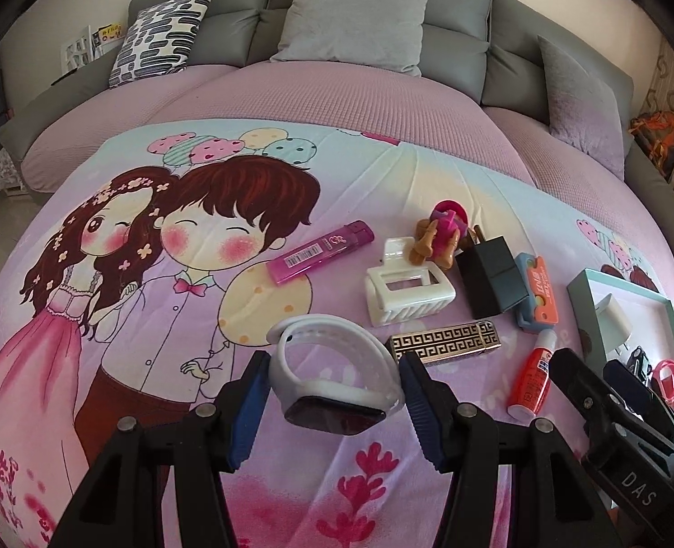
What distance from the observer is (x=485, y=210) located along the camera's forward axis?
0.257m

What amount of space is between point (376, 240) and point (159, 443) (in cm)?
19.4

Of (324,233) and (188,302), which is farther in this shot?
(324,233)

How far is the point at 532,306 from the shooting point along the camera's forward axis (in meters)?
0.177

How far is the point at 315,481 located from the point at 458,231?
17.1 centimetres

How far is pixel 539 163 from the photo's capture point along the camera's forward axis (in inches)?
17.16

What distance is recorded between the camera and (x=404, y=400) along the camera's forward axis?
101 mm

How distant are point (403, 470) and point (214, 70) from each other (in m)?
1.022

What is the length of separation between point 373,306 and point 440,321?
0.171 ft

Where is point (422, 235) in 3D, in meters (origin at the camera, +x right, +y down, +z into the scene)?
(0.069, -0.031, 0.216)

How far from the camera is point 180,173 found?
24.1 cm

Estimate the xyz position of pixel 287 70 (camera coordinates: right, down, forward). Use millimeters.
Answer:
(-114, -480, 516)

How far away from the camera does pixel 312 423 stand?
4.03 inches

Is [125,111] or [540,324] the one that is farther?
[125,111]

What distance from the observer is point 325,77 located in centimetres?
48.3

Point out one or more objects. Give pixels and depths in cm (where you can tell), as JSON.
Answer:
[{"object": "blanket", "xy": [108, 292], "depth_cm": 16.3}, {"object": "white watch", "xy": [334, 377]}, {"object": "pink case", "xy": [320, 250], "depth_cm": 19.3}]

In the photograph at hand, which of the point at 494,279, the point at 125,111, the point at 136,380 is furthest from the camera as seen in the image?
the point at 125,111

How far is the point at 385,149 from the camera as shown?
30.3 centimetres
